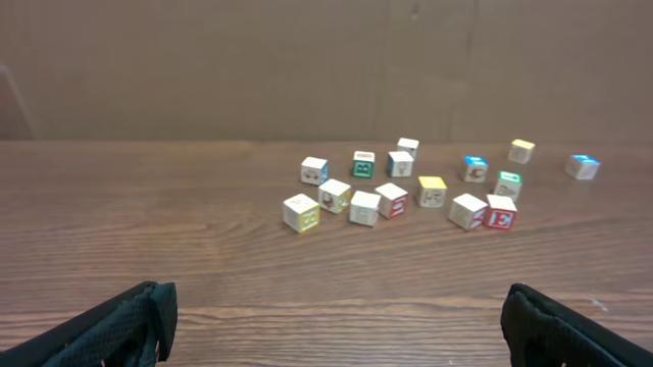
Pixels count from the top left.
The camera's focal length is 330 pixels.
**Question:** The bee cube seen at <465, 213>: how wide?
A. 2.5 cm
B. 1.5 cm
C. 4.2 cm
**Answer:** C

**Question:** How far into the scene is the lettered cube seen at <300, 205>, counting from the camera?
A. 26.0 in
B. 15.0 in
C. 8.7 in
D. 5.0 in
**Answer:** B

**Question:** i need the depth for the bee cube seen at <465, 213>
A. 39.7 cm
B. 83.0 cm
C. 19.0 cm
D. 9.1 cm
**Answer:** A

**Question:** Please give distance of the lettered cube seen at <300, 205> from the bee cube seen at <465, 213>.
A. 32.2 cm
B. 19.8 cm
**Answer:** B

